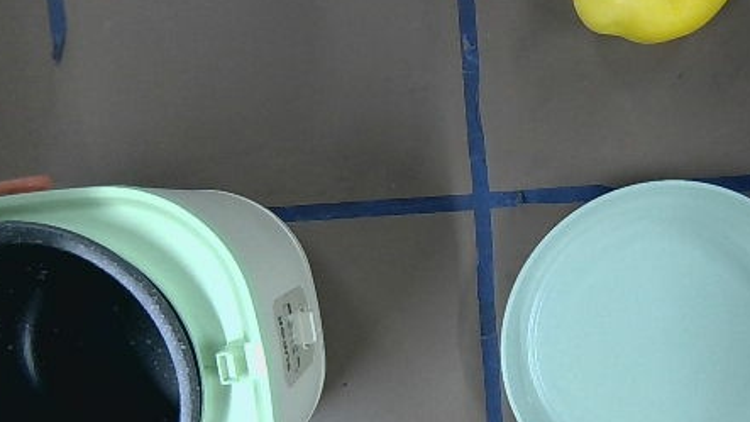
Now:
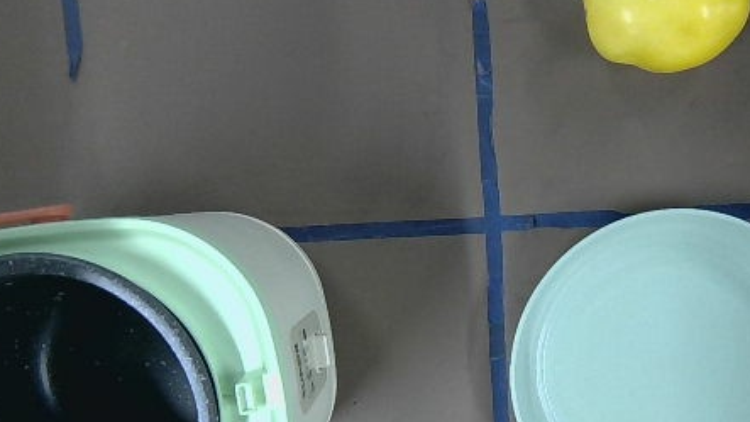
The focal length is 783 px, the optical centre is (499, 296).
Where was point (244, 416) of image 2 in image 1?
[226, 386]
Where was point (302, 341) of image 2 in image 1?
[286, 315]
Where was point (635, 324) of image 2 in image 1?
[627, 300]
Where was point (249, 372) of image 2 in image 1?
[231, 341]
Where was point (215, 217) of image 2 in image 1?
[201, 193]
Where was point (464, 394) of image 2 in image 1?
[456, 374]
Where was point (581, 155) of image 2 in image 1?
[569, 129]
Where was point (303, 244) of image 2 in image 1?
[291, 224]
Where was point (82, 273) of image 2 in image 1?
[59, 241]
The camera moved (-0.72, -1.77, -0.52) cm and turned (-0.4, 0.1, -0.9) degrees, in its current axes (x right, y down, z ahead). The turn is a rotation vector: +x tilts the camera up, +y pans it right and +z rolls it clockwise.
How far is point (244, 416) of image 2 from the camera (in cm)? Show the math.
Same point in image 1: (226, 386)
Lens distortion: small
With the camera's turn undone = (226, 386) rotated by (0.4, -0.1, 0.9) degrees = (223, 376)
Shift in y = 376 - 416 = -40 px
Pixels from centre = 376 - 296 = 80 px
Depth = (focal length × move down - pixels from centre × move ahead) / shift = (783 × (-1.77) - 80 × (-0.52)) / (-40) = (-1385.91 - (-41.6)) / (-40) = -1344.31 / (-40) = 33.6 cm
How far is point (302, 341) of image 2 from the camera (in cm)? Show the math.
Same point in image 1: (286, 315)
Lens distortion: small
With the camera's turn undone = (286, 315) rotated by (0.4, -0.1, 0.9) degrees = (284, 306)
Shift in y = 306 - 341 = -35 px
Pixels from centre = 306 - 296 = 10 px
Depth = (focal length × move down - pixels from centre × move ahead) / shift = (783 × (-1.77) - 10 × (-0.52)) / (-35) = (-1385.91 - (-5.2)) / (-35) = -1380.71 / (-35) = 39.4 cm
